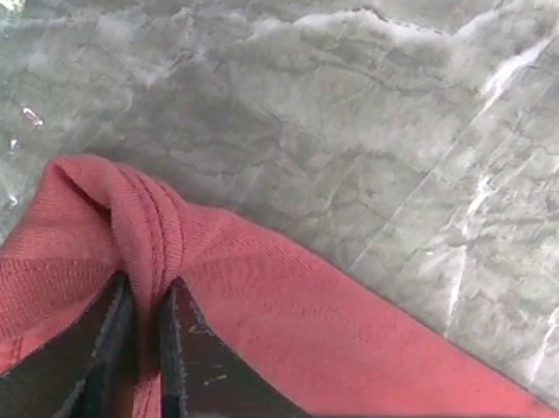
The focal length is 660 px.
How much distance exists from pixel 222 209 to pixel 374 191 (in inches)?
1.61

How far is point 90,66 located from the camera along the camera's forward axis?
15.1 cm

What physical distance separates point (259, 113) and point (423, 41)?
0.04 metres

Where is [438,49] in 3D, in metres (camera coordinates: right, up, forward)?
(0.039, 0.040, 0.173)

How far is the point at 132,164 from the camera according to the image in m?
0.16

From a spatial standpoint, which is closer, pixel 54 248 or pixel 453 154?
pixel 54 248

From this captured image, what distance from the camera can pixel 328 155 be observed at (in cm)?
17.3

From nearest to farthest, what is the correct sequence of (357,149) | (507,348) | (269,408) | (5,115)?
1. (269,408)
2. (5,115)
3. (357,149)
4. (507,348)

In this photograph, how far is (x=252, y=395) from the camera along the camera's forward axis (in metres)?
0.08

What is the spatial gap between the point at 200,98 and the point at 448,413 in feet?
0.38

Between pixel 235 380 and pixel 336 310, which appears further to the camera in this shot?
pixel 336 310

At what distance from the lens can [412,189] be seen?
182mm

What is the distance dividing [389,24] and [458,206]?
53 mm

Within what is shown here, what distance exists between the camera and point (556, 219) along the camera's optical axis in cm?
19.7

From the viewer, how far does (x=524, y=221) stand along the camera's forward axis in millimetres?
194

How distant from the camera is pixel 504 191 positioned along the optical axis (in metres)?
0.19

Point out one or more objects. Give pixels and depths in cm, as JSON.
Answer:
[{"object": "dusty-red t-shirt", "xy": [348, 366], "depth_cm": 18.4}]

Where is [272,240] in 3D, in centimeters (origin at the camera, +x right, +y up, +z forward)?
(-0.2, -0.8, 16.9)
